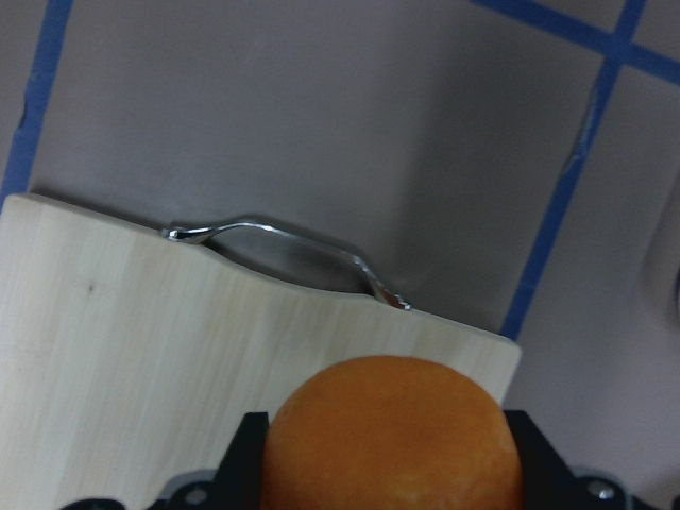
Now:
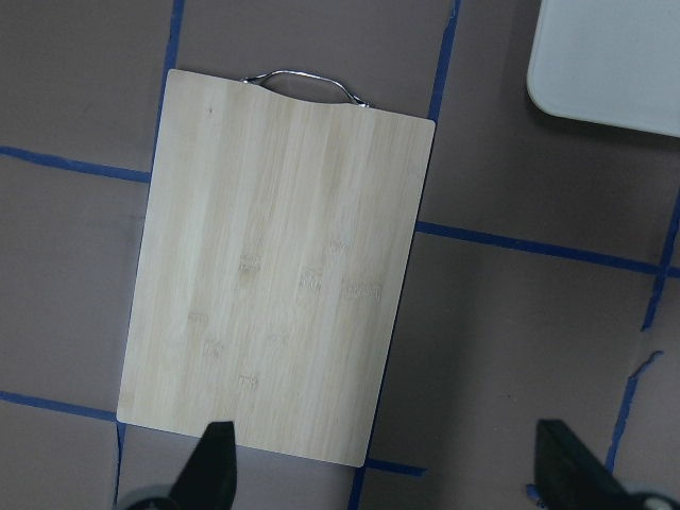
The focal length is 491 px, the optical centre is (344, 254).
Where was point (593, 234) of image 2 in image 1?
out of view
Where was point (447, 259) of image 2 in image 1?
out of view
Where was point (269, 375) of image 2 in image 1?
out of view
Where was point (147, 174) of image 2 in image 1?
out of view
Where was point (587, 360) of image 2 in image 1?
out of view
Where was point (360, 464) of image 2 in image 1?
out of view
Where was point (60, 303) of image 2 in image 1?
out of view
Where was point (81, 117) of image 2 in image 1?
out of view
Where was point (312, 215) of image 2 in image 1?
hidden
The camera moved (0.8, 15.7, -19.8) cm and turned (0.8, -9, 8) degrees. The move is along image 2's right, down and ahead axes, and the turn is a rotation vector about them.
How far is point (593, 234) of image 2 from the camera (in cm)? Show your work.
Match in image 1: out of view, so can't triangulate
Depth ≈ 45.6 cm
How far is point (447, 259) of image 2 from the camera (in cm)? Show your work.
Match in image 1: out of view, so can't triangulate
Depth ≈ 46.2 cm
